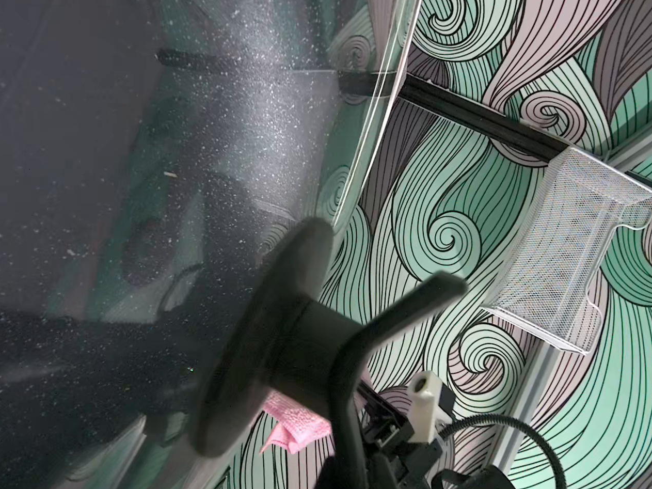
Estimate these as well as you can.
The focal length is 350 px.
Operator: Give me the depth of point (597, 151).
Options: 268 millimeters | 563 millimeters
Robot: 563 millimeters
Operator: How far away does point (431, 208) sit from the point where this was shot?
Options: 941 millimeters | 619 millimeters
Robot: 619 millimeters
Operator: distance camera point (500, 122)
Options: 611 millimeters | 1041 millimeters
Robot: 611 millimeters
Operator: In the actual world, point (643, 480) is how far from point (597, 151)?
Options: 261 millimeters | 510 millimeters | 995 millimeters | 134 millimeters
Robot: 510 millimeters
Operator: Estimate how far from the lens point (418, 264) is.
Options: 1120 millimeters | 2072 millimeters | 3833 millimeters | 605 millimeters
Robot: 605 millimeters
